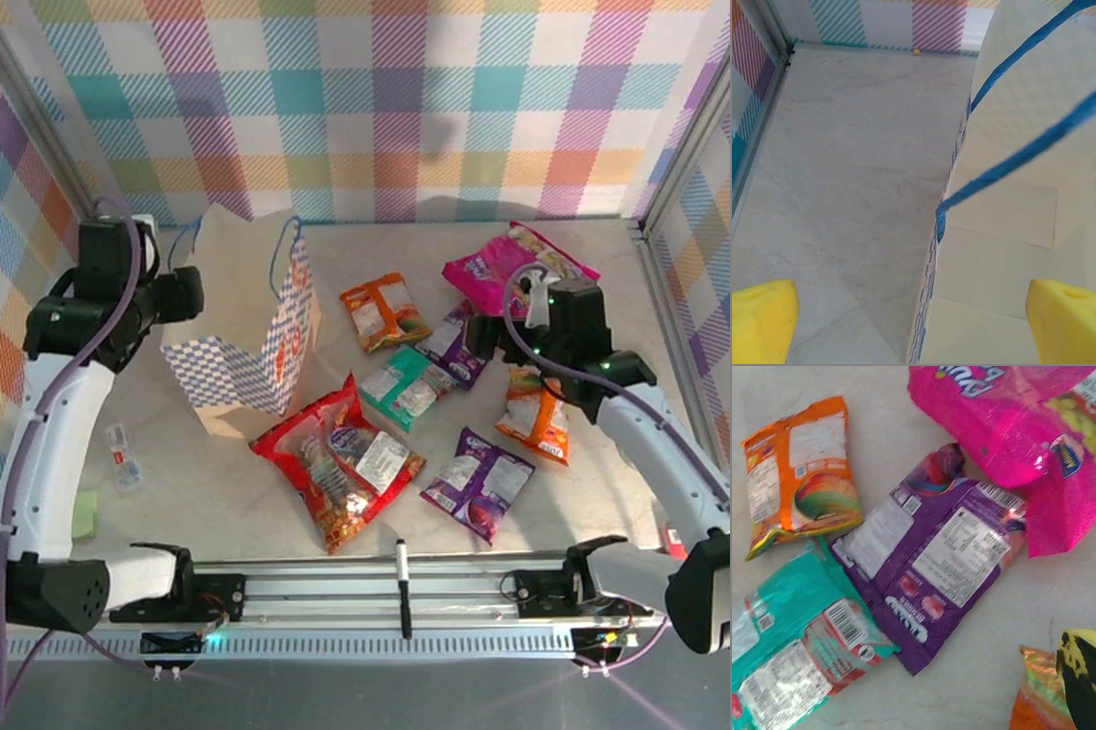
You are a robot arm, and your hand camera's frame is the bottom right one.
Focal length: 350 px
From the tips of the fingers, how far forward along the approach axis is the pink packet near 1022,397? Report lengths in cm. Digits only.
20.1
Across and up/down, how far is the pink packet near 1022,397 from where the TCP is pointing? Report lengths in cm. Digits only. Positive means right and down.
+10.6, -3.6
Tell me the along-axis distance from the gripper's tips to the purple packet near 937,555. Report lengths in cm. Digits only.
15.9
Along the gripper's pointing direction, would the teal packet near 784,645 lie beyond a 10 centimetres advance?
yes
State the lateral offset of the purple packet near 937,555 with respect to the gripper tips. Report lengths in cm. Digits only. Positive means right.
+4.5
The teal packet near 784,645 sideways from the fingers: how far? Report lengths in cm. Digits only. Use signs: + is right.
-7.2
